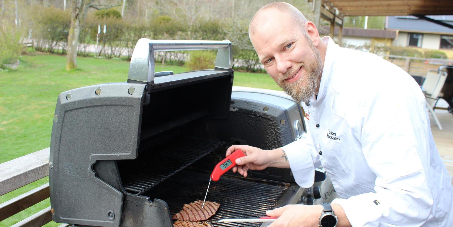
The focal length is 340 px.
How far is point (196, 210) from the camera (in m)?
2.025
